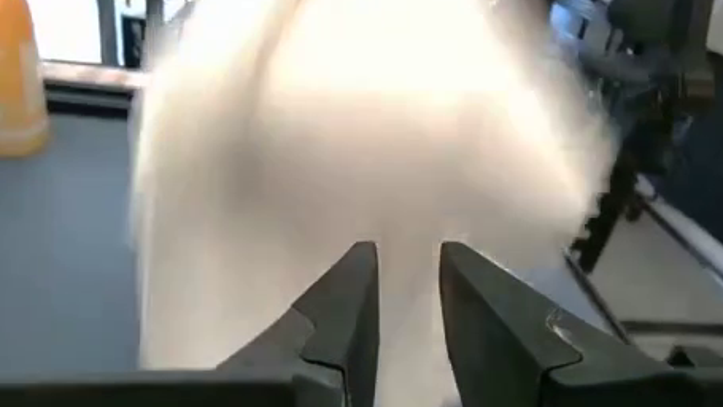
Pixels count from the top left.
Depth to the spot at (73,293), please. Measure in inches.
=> 15.1
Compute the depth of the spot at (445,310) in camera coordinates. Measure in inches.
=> 3.9
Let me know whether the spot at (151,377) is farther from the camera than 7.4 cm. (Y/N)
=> N
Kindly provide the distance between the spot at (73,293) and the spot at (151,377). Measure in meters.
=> 0.404
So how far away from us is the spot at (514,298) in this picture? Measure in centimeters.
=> 7.9
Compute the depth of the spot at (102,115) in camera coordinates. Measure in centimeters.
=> 64.7
